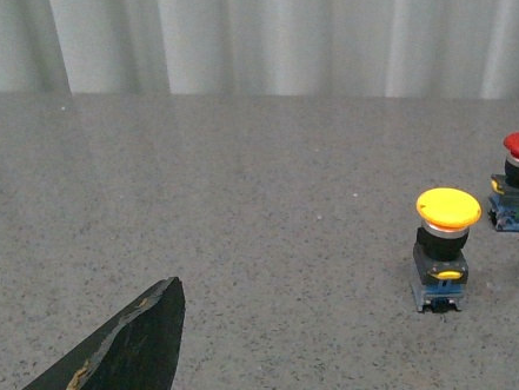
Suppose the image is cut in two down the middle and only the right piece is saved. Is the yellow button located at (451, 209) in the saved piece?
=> yes
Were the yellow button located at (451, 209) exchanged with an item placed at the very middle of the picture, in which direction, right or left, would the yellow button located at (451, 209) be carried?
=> left
